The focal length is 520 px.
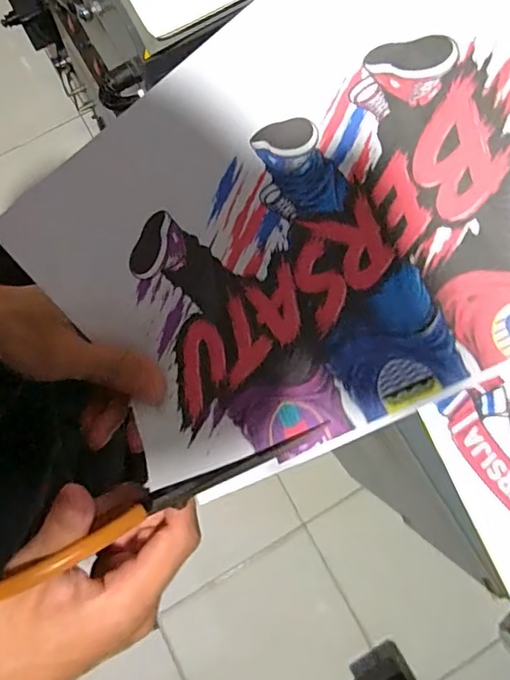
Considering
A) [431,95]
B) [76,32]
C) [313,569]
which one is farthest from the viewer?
[313,569]

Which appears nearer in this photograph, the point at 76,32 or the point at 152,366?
the point at 152,366

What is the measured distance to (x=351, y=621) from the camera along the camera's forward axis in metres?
1.412

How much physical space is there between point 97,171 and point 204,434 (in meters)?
0.160

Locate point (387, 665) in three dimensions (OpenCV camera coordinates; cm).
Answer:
(24.3, 61.6, 131.9)

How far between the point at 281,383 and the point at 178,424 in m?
0.067

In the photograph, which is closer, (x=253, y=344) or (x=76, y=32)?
(x=253, y=344)

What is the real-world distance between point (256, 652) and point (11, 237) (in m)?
1.356

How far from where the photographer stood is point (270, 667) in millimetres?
1420

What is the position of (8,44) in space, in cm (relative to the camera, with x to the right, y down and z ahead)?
(-67.7, -81.3, 119.2)

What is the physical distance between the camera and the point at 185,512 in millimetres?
314

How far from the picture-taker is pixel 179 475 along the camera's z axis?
0.311 metres

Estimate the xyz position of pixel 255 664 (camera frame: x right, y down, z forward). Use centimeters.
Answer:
(-2.5, 69.0, 141.7)

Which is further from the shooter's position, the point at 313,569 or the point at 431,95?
the point at 313,569

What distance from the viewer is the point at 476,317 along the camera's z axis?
0.838 ft

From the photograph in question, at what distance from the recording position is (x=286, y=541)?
136.9 centimetres

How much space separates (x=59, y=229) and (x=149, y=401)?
0.379 ft

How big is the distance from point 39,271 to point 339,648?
134.9cm

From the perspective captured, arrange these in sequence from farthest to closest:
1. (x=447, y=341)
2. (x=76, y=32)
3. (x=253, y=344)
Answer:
(x=76, y=32), (x=253, y=344), (x=447, y=341)

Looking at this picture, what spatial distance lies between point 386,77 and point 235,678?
1.452 metres

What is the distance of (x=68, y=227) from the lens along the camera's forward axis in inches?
11.24

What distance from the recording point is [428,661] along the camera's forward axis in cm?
140.7

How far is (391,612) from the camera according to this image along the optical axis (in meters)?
1.400
